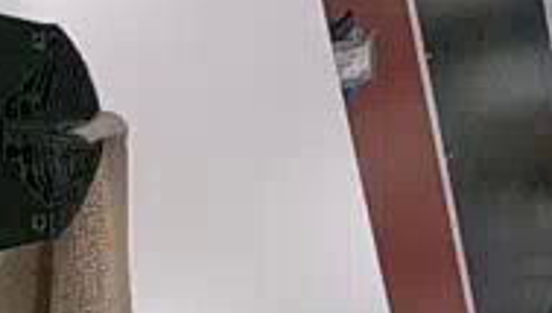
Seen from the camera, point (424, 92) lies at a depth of 2.99 m.
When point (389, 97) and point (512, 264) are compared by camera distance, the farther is point (512, 264).
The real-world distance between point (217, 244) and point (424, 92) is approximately 2.73 m.
